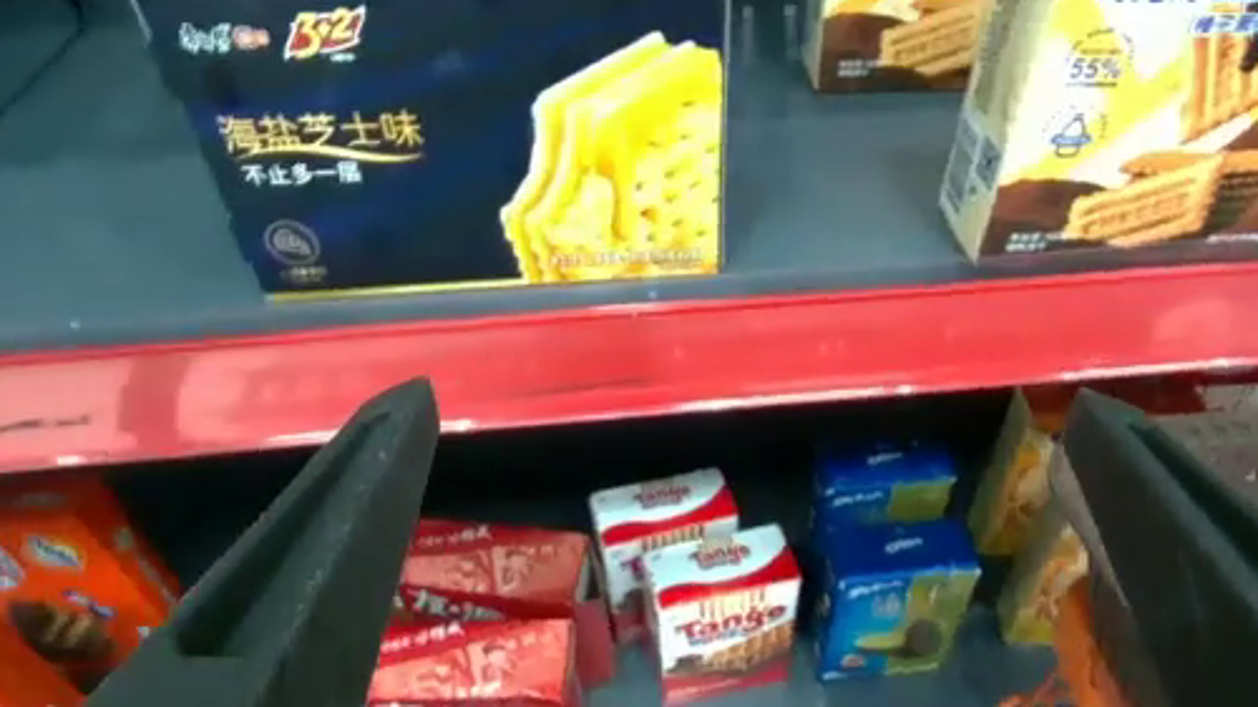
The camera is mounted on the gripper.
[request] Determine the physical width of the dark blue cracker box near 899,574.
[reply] Approx. 0.107m
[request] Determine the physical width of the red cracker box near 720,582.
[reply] Approx. 0.104m
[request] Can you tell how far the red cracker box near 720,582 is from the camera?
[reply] Approx. 0.562m
